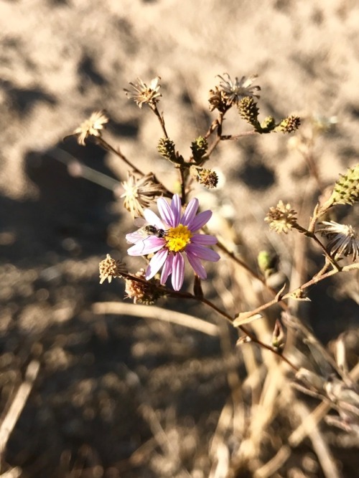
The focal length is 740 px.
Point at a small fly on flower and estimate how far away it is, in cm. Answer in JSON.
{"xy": [148, 230], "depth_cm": 17.0}
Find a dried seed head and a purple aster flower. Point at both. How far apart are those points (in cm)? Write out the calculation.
Dried seed head: pixel (141, 193), depth ≈ 17.4 cm
Purple aster flower: pixel (174, 240), depth ≈ 17.5 cm
Offset in the image plane ≈ 1.4 cm
Depth offset = 17.5 − 17.4 = 0.1 cm
Straight-line distance = √(offset in the image plane² + depth offset²) = √(1.4² + 0.1²) = 1.4 cm
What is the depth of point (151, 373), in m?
0.256
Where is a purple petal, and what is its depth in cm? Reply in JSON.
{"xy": [178, 271], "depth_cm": 17.3}
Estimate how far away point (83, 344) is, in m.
0.258
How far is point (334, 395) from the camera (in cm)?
19.6
